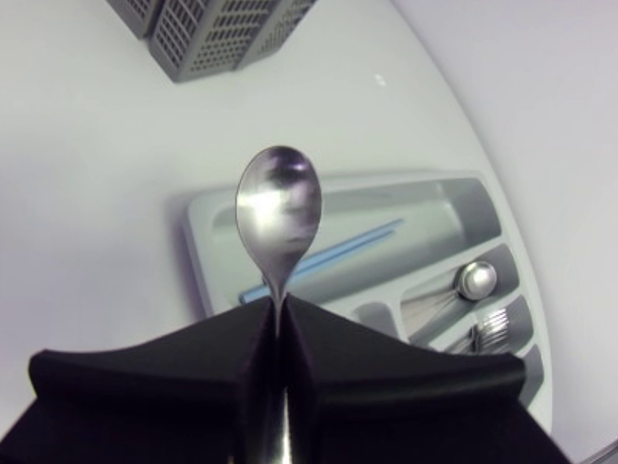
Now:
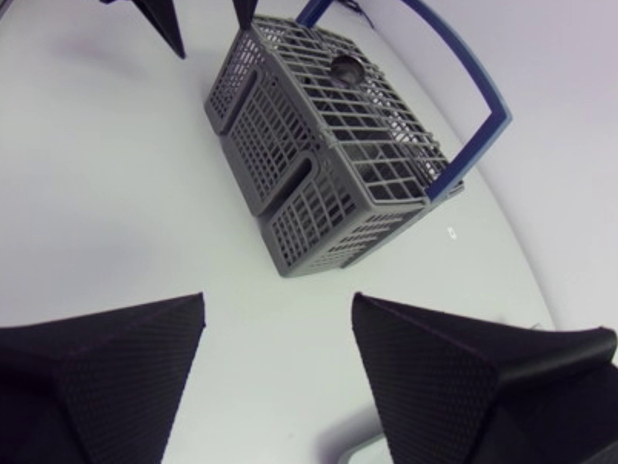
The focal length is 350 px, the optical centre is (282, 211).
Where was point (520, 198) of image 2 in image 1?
[471, 81]
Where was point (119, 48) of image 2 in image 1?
out of view
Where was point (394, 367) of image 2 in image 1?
on the gripper
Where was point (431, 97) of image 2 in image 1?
out of view
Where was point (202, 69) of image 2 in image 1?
out of view
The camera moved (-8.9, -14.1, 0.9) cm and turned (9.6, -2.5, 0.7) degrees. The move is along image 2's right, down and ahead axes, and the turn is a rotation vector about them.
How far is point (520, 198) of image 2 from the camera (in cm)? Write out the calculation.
Same point in image 1: (471, 81)
Lens distortion: too large to triangulate
Estimated depth ≈ 61.0 cm
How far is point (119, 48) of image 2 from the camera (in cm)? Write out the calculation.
Same point in image 1: out of view, so can't triangulate
Estimated depth ≈ 35.7 cm
